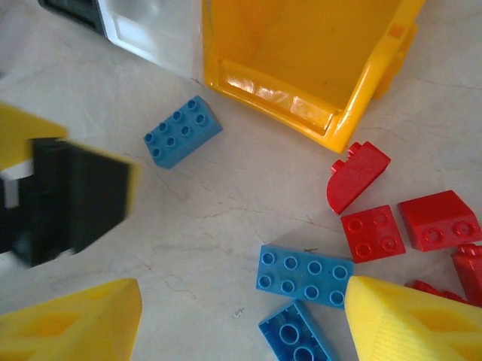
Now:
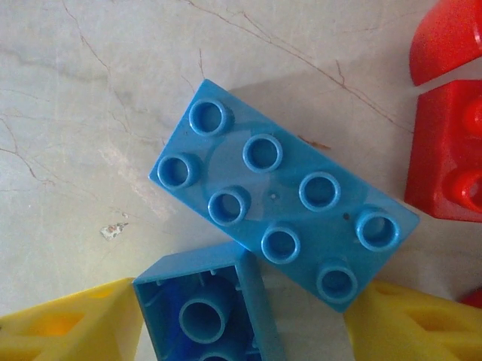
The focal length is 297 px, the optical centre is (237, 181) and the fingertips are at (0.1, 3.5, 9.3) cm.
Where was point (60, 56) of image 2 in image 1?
[198, 243]
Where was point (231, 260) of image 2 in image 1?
[292, 303]
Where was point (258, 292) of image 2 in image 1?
[307, 315]
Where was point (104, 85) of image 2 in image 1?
[219, 249]
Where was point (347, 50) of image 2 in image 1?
[308, 210]
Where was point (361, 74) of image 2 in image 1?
[317, 217]
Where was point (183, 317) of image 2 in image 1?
[281, 335]
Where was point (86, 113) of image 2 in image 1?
[214, 264]
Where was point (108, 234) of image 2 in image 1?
[236, 316]
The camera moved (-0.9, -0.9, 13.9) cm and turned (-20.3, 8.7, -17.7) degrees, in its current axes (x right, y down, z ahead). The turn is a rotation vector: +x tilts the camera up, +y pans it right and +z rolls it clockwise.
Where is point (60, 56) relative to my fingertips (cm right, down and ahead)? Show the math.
In image 1: (198, 243)
Lens distortion: small
Corrected for the turn = (198, 243) rotated by (20.3, -8.7, 17.7) degrees = (150, 116)
Disparity in x = 150 − 60 = 90 px
Pixels from centre = 150 − 237 = -87 px
Depth = (focal length × move right − pixels from centre × move ahead) / disparity = (297 × (-0.9) − (-87) × 13.9) / 90 = (-267.3 − (-1209.3)) / 90 = 942 / 90 = 10.5 cm
Right of the camera = (x − centre x) × depth / focal length = (60 − 237) × 10.5 / 297 = -6.3 cm
Down from the camera = (y − centre y) × depth / focal length = (56 − 181) × 10.5 / 297 = -4.4 cm
From the fingertips = (right, down, depth) − fingertips = (-6.3, -4.4, 10.5) − (0.1, 3.5, 9.3) = (-6.4, -7.9, 1.2) cm
Between the fingers? no
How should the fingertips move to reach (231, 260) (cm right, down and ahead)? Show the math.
In image 1: (292, 303)
Lens distortion: small
Corrected for the turn = (292, 303) rotated by (20.3, -8.7, 17.7) degrees = (223, 195)
Disparity in y = 195 − 260 = -65 px
Pixels from centre = 195 − 181 = 14 px
Depth = (focal length × move down − pixels from centre × move ahead) / disparity = (297 × (-0.9) − 14 × 13.9) / (-65) = (-267.3 − 194.6) / (-65) = -461.9 / (-65) = 7.1 cm
Right of the camera = (x − centre x) × depth / focal length = (231 − 237) × 7.1 / 297 = -0.1 cm
Down from the camera = (y − centre y) × depth / focal length = (260 − 181) × 7.1 / 297 = 1.9 cm
From the fingertips = (right, down, depth) − fingertips = (-0.1, 1.9, 7.1) − (0.1, 3.5, 9.3) = (-0.2, -1.6, -2.2) cm
Between the fingers? no
